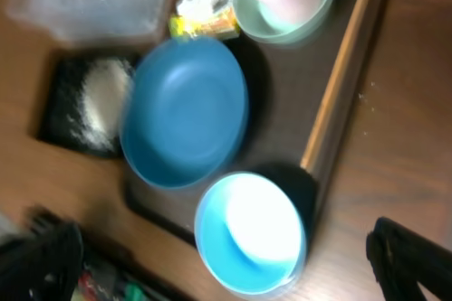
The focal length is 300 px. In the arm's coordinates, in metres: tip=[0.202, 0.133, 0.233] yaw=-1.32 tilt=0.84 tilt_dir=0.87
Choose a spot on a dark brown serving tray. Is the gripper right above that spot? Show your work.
Dark brown serving tray: pixel (302, 76)
Going straight down, the gripper lands at: (352, 217)
Error right in the picture ≈ -0.042 m
Error up in the picture ≈ 0.159 m
Picture right, in the arm's axes = (cos(yaw), sin(yaw)) = (cos(-1.32), sin(-1.32)) = (0.248, -0.969)
Picture up, in the arm's axes = (-sin(yaw), cos(yaw)) = (0.969, 0.248)
Move = error right × picture right + error up × picture up = -0.042 × (0.248, -0.969) + 0.159 × (0.969, 0.248) = (0.144, 0.080) m
Goal = tip + move = (0.202, 0.133) + (0.144, 0.080) = (0.346, 0.213) m
Distance to move = √(0.144² + 0.080²) = 0.165 m
Lined up (within 0.02 m)? 0.165 ≥ 0.02, so no
